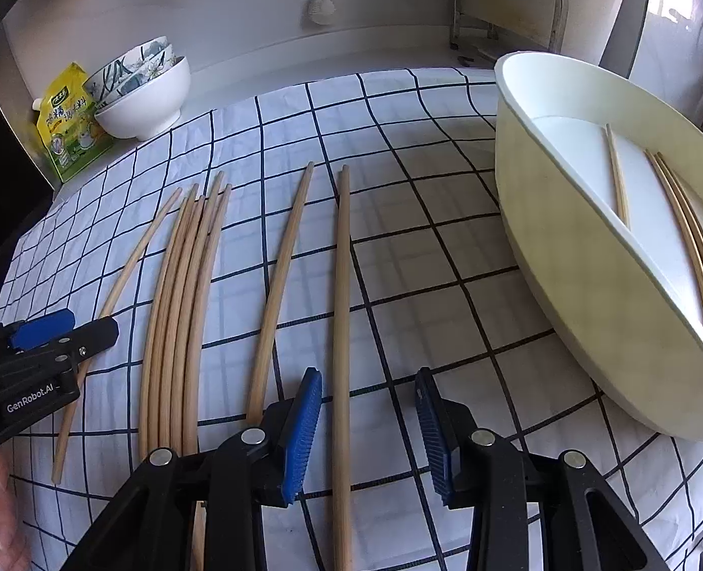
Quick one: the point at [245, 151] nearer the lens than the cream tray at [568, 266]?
No.

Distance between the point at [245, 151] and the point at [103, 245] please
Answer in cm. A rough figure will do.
15 centimeters.

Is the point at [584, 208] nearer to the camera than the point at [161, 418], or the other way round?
The point at [584, 208].

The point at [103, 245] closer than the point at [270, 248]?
No.

